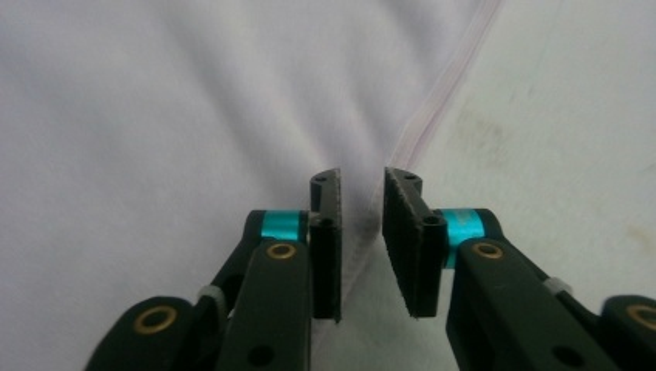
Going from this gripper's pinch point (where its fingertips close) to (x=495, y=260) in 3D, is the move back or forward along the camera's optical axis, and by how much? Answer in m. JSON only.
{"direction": "back", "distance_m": 0.048}

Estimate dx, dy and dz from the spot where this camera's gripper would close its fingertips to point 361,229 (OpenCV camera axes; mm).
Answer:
(1, 7, -11)

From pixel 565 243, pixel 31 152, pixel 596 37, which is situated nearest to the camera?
pixel 565 243

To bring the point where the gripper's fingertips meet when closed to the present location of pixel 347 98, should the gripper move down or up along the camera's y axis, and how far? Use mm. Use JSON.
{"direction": "up", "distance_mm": 45}

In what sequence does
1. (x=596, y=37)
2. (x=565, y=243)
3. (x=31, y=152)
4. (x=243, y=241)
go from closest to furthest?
1. (x=243, y=241)
2. (x=565, y=243)
3. (x=31, y=152)
4. (x=596, y=37)

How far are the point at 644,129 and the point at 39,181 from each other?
0.24 meters

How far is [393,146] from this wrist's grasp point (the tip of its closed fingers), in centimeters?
3.6

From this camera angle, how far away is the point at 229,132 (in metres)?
0.14

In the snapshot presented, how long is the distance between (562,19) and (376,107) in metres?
0.12

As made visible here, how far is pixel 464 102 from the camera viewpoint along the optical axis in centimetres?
14.6

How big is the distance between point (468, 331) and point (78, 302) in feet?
0.38

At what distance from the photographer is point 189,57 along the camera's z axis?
163 mm

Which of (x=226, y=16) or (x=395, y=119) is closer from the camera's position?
(x=395, y=119)

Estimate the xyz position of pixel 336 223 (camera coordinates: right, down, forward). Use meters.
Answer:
(0.002, 0.008, 0.074)

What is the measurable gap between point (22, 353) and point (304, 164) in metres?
0.10

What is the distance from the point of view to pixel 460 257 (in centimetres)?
6.8

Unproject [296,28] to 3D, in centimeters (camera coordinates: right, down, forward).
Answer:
(-1.6, -8.0, 17.2)

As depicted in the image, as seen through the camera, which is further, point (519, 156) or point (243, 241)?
point (519, 156)

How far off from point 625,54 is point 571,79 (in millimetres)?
34

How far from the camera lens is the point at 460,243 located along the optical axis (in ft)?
0.24

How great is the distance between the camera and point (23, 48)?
16.8cm

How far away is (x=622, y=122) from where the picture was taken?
5.46 inches

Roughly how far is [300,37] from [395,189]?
11.4cm

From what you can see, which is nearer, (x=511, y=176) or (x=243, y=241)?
(x=243, y=241)

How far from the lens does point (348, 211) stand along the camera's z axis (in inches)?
4.09

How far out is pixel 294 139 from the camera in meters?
0.14

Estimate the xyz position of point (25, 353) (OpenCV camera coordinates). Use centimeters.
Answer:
(-9.0, 5.0, 10.0)
